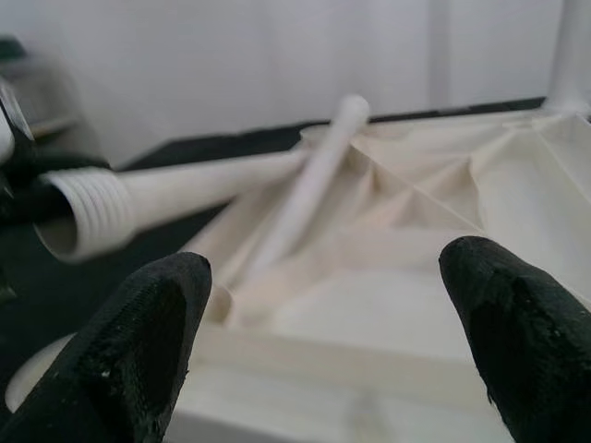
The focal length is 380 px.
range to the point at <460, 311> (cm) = 9.1
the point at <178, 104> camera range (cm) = 83.9
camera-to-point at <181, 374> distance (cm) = 8.1
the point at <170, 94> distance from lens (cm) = 83.3
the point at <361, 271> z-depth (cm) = 26.1
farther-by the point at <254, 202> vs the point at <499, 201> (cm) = 5.5
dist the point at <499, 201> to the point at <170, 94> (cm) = 74.3
